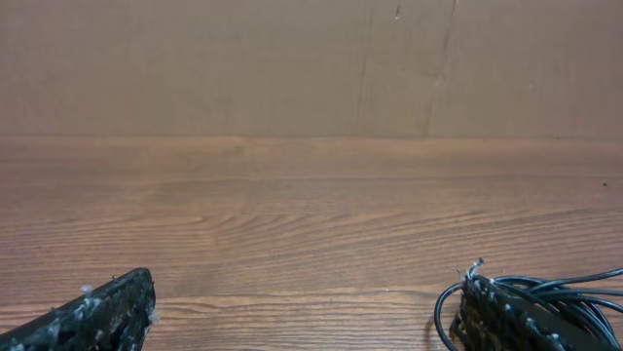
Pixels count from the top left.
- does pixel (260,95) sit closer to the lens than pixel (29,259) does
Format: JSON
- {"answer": false}
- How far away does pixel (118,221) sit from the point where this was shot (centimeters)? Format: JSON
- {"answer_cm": 37.9}
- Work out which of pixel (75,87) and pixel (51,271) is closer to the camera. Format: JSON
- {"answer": "pixel (51,271)"}
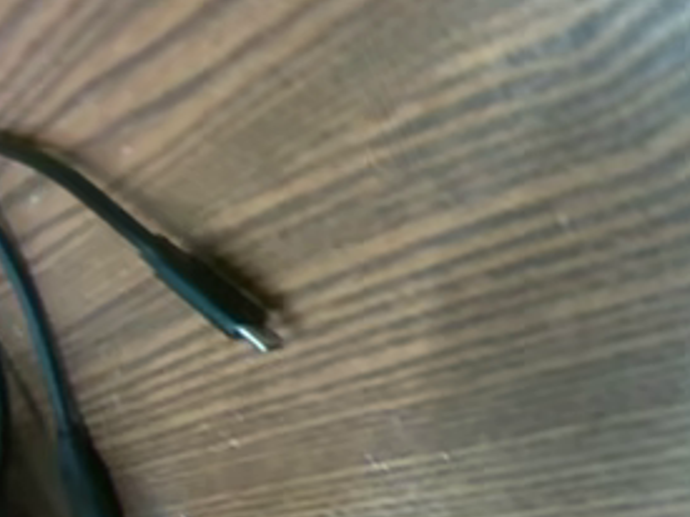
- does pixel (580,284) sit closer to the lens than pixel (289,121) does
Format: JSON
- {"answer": true}
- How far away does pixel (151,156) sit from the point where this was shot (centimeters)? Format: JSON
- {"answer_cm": 18.5}
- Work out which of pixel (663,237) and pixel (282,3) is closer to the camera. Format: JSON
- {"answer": "pixel (663,237)"}
